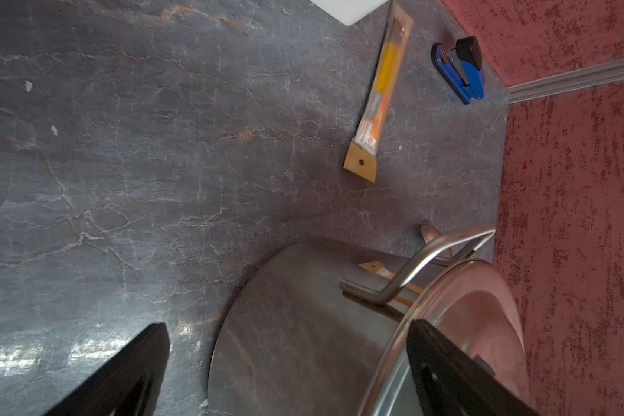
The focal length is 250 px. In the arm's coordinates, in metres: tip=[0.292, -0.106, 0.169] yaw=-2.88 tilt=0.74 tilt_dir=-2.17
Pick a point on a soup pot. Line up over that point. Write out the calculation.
Soup pot: at (300, 337)
Spot straight below the gripper: (189, 249)
Offset right in the picture ≈ 0.053 m
Offset up in the picture ≈ -0.047 m
Picture right, in the arm's axes = (cos(yaw), sin(yaw)) = (cos(-2.88), sin(-2.88)) = (-0.966, -0.259)
Picture up, in the arm's axes = (-sin(yaw), cos(yaw)) = (0.259, -0.966)
Move = offset right × picture right + offset up × picture up = 0.053 × (-0.966, -0.259) + (-0.047) × (0.259, -0.966) = (-0.063, 0.032) m
New position = tip + move = (0.292, -0.106) + (-0.063, 0.032) = (0.229, -0.074) m
Distance to move = √((-0.063)² + 0.032²) = 0.071 m
Lined up to begin with (within 0.02 m)? 0.071 ≥ 0.02, so no
